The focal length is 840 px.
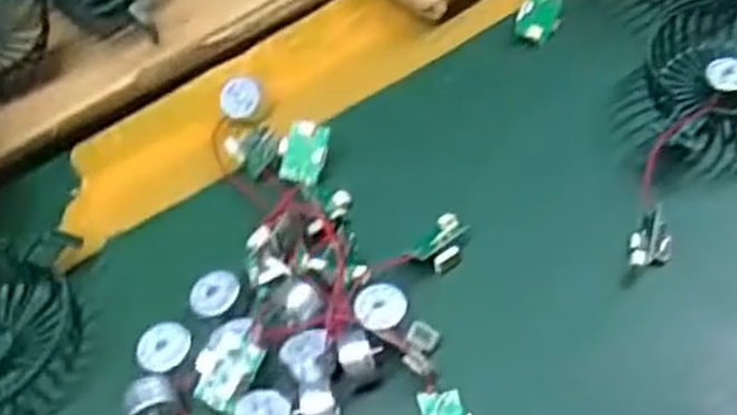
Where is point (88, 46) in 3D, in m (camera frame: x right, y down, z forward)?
(-0.161, -0.093, 0.508)

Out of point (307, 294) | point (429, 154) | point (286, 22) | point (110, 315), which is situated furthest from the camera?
point (286, 22)

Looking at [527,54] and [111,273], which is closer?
[111,273]

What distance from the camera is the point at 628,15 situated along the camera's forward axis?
0.485m

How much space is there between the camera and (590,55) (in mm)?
474

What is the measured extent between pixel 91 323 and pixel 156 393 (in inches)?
2.81

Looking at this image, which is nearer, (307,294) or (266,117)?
(307,294)

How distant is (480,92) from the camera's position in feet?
1.559

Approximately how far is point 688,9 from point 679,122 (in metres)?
0.097

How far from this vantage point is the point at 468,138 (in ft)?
1.547

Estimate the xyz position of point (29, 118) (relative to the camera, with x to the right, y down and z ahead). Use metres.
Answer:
(-0.179, -0.047, 0.470)

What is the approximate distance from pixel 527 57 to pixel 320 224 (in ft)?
0.537

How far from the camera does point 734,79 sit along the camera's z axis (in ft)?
1.413

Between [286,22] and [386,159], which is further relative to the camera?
[286,22]

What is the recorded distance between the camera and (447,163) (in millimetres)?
471

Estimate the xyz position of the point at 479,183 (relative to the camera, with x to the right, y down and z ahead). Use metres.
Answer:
(0.062, -0.014, 0.466)

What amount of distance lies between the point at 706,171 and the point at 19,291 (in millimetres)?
351

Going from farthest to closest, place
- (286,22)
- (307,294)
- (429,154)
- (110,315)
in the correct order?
(286,22) → (429,154) → (110,315) → (307,294)

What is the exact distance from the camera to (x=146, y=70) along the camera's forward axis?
48.5 cm

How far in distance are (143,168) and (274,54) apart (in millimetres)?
103

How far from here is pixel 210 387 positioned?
1.208 ft

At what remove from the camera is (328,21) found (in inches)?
20.69

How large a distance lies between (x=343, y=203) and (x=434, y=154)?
71 millimetres
